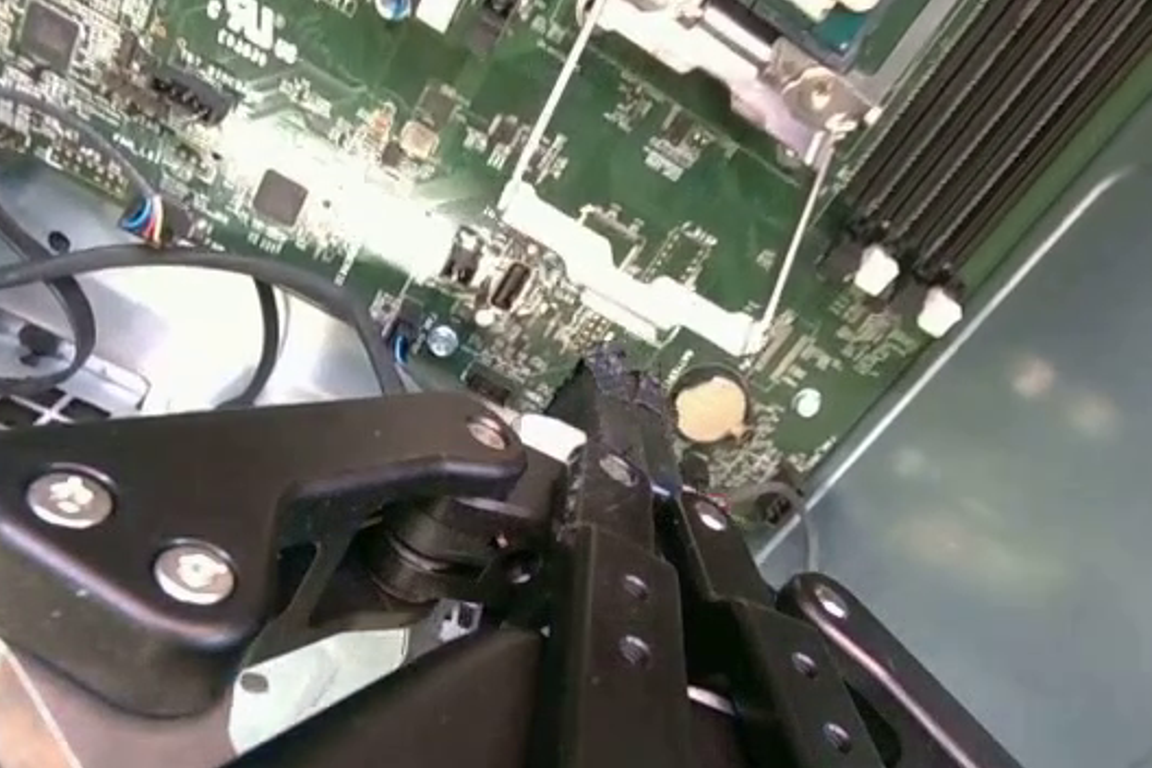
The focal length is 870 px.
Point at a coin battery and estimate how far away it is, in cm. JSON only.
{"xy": [705, 402], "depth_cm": 23.3}
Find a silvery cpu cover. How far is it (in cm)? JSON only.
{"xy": [718, 46], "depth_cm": 18.7}
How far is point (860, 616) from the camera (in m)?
0.118
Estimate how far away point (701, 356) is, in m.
0.232
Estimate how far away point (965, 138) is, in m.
0.200
